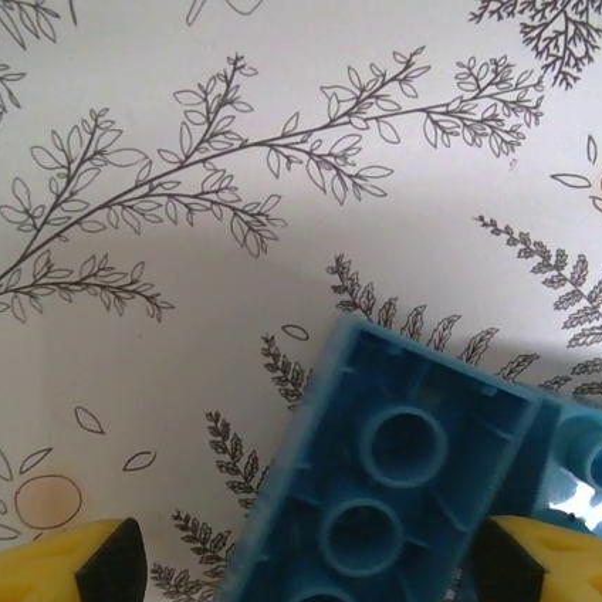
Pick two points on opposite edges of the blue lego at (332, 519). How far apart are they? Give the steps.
Actual size: about 3.5 cm
Edges: (264, 488), (454, 575)
Apparent size = sqrt((454 - 264)^2 + (575 - 488)^2) = 209 px
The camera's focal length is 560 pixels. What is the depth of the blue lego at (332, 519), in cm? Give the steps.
Depth = focal length * actual size / apparent size = 560 * 3.5 / 209 = 9.4 cm
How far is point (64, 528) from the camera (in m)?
0.107
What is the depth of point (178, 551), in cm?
10.9
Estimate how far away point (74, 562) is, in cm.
7.4
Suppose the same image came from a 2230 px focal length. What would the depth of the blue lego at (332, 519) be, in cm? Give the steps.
Depth = focal length * actual size / apparent size = 2230 * 3.5 / 209 = 37.3 cm
